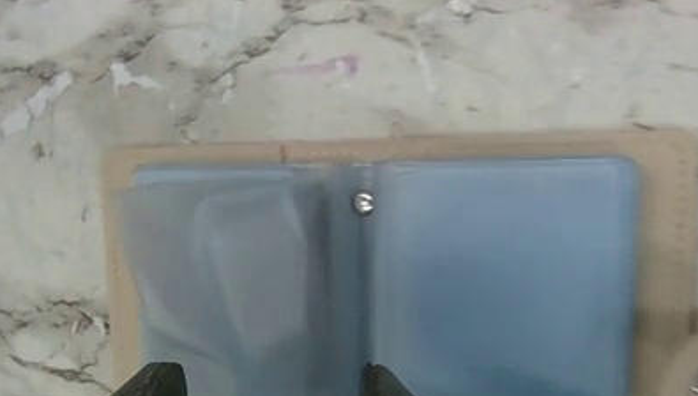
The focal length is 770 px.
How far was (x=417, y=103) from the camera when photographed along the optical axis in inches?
7.91

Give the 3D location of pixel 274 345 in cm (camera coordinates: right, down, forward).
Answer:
(-2.1, 4.1, 20.8)

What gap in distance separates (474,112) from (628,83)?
0.117 feet

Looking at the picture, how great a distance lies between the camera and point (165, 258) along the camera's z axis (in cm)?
21.9

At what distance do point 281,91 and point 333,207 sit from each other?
0.036m

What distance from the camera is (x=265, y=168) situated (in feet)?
0.700

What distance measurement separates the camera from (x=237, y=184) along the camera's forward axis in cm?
21.0

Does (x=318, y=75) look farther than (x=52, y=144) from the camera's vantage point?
No

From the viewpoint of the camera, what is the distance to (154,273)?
22.1 centimetres

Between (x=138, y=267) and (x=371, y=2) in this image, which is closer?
(x=371, y=2)

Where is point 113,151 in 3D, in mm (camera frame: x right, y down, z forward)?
(-71, -14, 230)

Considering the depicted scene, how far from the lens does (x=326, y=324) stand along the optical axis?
0.671ft

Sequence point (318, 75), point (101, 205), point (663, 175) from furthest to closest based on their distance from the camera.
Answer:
point (101, 205) > point (318, 75) > point (663, 175)

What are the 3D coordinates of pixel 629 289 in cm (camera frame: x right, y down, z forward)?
(6.6, 2.2, 18.4)

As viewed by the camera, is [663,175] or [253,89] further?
[253,89]

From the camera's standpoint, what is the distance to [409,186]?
19.9 centimetres

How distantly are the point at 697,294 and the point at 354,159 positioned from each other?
90mm

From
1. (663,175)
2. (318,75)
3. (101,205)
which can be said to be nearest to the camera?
(663,175)

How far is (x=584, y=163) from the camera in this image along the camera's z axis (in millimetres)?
187

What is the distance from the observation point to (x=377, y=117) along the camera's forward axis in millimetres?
205

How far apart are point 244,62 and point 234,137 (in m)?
0.020

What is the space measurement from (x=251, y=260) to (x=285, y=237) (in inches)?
0.47

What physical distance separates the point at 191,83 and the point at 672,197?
5.09 inches
